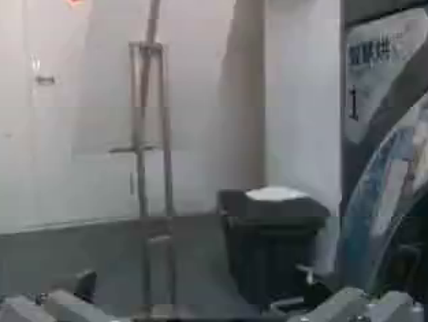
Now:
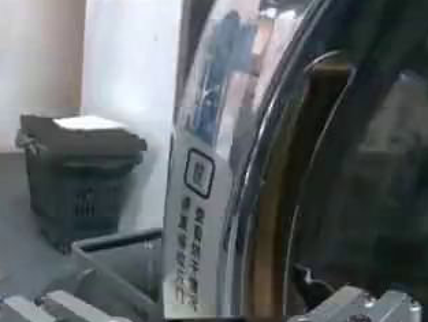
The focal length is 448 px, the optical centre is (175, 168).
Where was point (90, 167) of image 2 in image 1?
[279, 234]
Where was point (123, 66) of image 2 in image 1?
[303, 141]
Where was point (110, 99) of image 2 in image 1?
[291, 170]
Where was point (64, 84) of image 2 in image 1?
[249, 152]
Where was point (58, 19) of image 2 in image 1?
[240, 96]
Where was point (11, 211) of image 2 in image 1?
[211, 271]
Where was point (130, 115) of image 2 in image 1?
[311, 184]
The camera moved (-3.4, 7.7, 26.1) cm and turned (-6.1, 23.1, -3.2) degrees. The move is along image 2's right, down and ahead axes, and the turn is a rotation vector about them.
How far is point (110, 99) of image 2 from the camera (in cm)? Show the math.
Same point in image 1: (291, 170)
Lens distortion: small
Corrected for the turn = (291, 170) rotated by (6.1, -23.1, 3.2) degrees = (108, 123)
Parallax in y = 123 - 99 = 24 px
Pixels from centre = 123 - 168 = -45 px
Depth = (focal length * move down - pixels from centre * move ahead) / parallax = (448 * 7.7 - (-45) * 26.1) / 24 = (3449.6 - (-1174.5)) / 24 = 4624.1 / 24 = 192.7 cm
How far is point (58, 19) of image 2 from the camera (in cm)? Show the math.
Same point in image 1: (240, 96)
Lens distortion: small
Corrected for the turn = (240, 96) rotated by (6.1, -23.1, 3.2) degrees = (61, 42)
Parallax in y = 42 - 19 = 23 px
Pixels from centre = 42 - 168 = -126 px
Depth = (focal length * move down - pixels from centre * move ahead) / parallax = (448 * 7.7 - (-126) * 26.1) / 23 = (3449.6 - (-3288.6)) / 23 = 6738.2 / 23 = 293.0 cm
